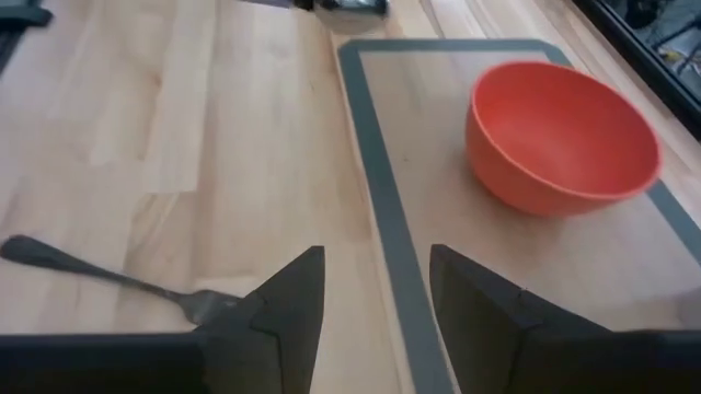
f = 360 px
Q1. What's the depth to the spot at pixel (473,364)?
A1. 7.9 cm from the camera.

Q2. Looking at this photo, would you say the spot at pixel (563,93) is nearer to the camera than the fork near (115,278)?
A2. no

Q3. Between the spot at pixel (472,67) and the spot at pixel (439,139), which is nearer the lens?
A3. The spot at pixel (439,139) is nearer.

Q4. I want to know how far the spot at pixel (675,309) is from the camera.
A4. 27.8 cm or so.

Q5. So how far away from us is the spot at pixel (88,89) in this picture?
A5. Maybe 34.7 cm.

